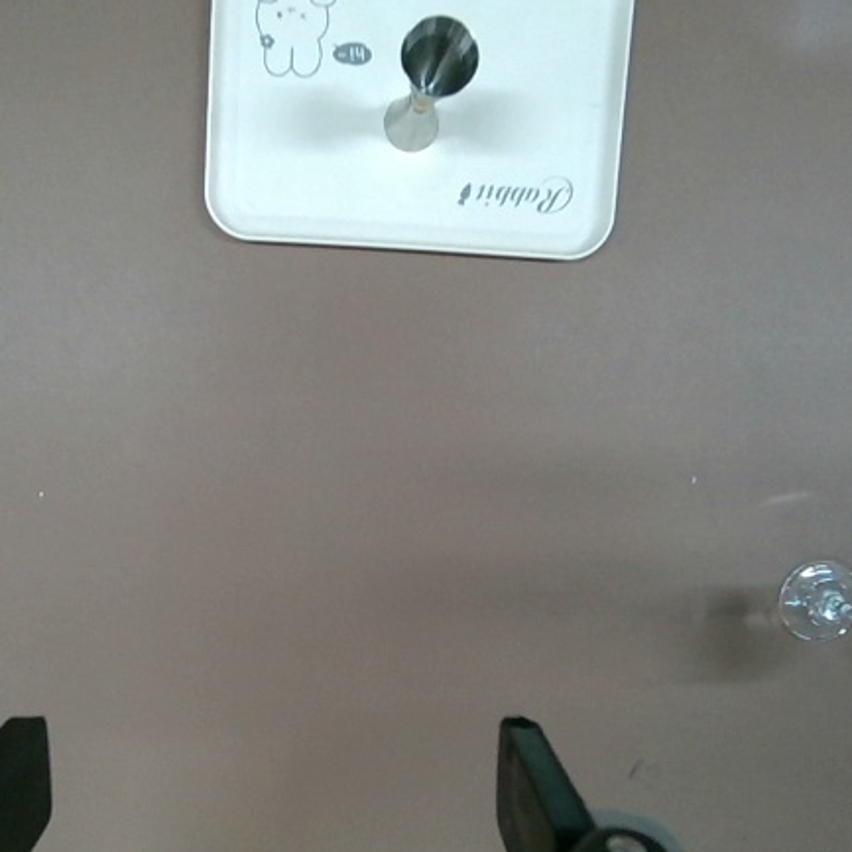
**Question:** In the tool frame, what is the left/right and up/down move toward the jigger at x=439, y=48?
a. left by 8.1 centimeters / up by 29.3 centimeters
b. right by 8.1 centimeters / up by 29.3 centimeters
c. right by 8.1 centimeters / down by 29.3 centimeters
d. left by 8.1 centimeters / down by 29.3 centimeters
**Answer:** b.

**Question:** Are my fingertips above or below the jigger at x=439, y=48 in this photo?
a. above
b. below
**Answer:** b.

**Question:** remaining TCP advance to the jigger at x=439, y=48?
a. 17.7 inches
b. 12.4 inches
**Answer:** b.

